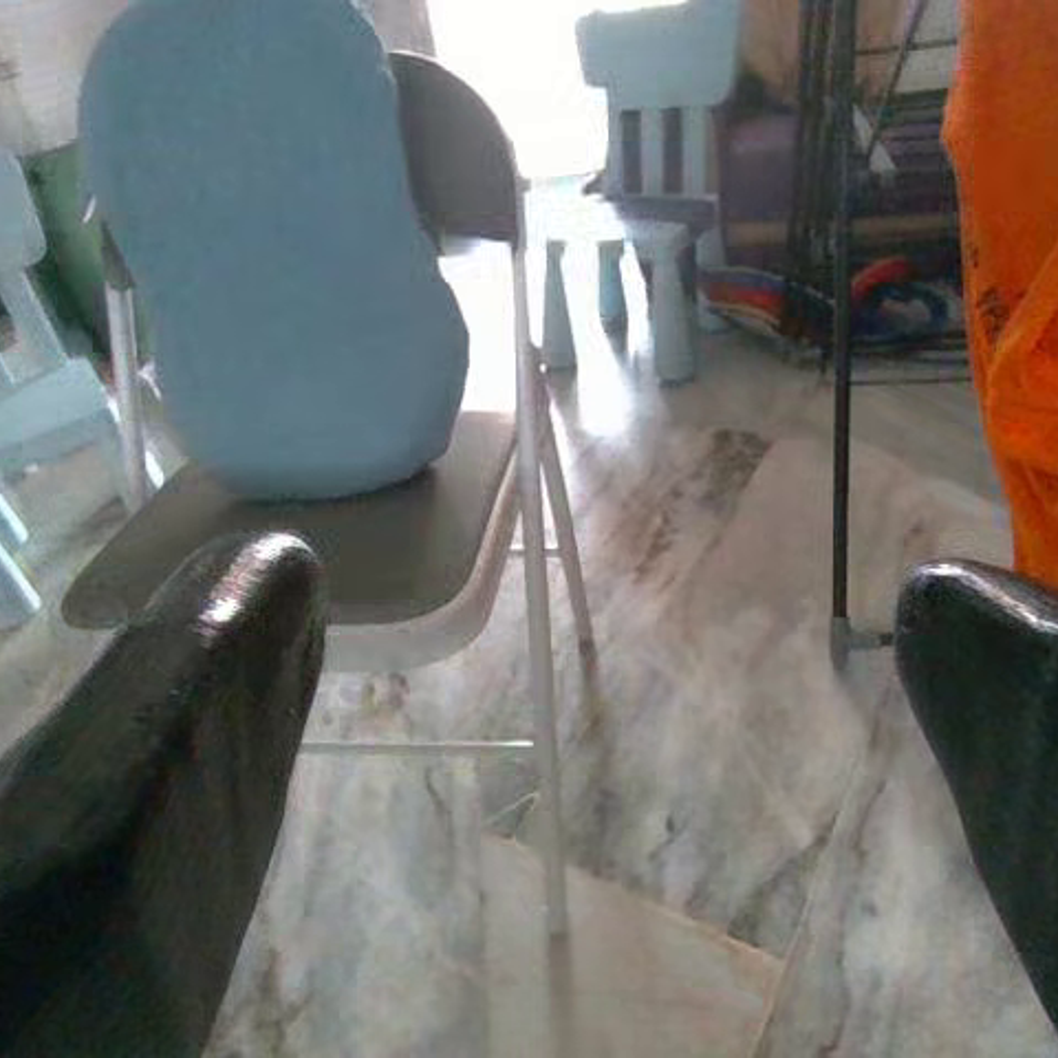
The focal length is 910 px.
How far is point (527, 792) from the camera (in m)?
1.03
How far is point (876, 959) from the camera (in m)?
0.84
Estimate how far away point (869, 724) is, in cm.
104.8
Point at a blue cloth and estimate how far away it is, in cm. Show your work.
Pixel: (239, 122)
Edges: (137, 279), (410, 200)
Apparent size = sqrt((410 - 137)^2 + (279 - 200)^2) = 284 px
Physical size ≈ 25.9 cm
Depth = focal length * physical size / apparent size = 910 * 25.9 / 284 = 83.0 cm
